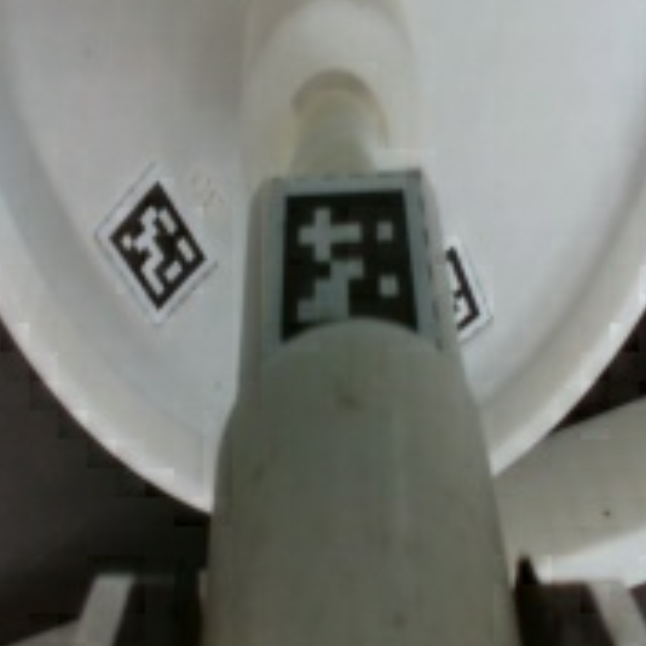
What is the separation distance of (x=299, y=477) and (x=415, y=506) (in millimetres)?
15

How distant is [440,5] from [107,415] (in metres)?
0.125

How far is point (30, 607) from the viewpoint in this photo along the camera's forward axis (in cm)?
25.3

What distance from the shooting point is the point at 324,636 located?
0.065 meters

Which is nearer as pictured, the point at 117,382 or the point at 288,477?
the point at 288,477

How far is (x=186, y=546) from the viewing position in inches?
9.46

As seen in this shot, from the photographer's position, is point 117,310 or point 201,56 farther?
point 117,310

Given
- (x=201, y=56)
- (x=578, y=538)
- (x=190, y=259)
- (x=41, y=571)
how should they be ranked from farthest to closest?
1. (x=41, y=571)
2. (x=578, y=538)
3. (x=190, y=259)
4. (x=201, y=56)

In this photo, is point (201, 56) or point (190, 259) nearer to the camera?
point (201, 56)

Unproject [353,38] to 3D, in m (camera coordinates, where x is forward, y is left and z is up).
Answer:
(0.123, -0.007, 0.034)

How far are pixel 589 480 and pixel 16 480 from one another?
0.217m

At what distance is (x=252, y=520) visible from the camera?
7.4 cm

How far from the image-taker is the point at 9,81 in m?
0.152

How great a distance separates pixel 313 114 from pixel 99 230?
85mm

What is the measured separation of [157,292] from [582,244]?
135mm

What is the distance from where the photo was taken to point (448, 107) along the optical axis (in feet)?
0.530

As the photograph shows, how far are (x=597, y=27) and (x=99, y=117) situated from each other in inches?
5.33

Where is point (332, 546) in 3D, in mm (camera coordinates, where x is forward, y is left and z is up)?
(68, -1, -15)

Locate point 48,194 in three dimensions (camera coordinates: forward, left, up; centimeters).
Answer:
(16.6, 7.9, 2.1)

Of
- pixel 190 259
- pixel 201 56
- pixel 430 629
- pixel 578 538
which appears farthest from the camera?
pixel 578 538

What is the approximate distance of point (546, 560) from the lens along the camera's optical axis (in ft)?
0.686

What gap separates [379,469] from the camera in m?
0.072

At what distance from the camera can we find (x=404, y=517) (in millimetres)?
70
